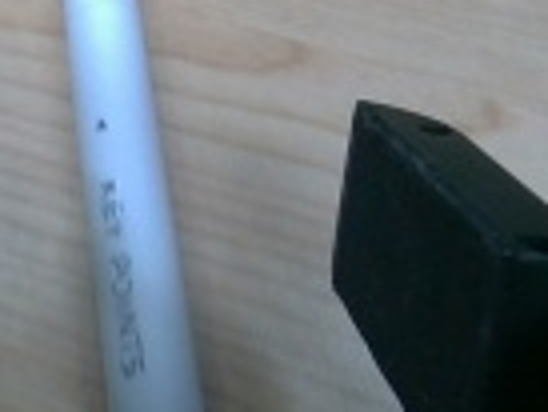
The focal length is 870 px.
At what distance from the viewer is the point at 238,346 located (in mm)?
129

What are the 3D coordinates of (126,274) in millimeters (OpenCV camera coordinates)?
(-20, 9, 119)

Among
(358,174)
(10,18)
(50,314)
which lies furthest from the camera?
(10,18)

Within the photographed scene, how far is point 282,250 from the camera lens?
138mm

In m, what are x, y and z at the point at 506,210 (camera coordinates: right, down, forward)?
(0.019, 0.000, 0.082)

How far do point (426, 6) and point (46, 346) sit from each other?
0.303 feet

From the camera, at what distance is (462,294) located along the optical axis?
8.1 cm

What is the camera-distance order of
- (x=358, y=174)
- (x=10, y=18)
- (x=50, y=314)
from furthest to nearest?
1. (x=10, y=18)
2. (x=50, y=314)
3. (x=358, y=174)

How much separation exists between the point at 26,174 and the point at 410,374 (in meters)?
0.071

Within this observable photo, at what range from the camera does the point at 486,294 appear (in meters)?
0.078

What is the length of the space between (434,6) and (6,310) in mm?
94

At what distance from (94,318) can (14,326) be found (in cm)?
1.2

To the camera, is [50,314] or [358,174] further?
[50,314]

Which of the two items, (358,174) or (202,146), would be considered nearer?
(358,174)

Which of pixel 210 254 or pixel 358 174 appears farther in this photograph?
pixel 210 254

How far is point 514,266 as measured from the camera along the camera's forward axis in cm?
7.5

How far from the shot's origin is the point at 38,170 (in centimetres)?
13.5

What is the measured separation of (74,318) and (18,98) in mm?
40

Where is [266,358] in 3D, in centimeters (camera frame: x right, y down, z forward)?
(-0.2, 2.2, 12.9)

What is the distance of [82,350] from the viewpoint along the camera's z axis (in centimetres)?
12.4

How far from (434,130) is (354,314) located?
0.025 m

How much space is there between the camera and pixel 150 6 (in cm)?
15.4

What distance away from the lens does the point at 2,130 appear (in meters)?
0.137
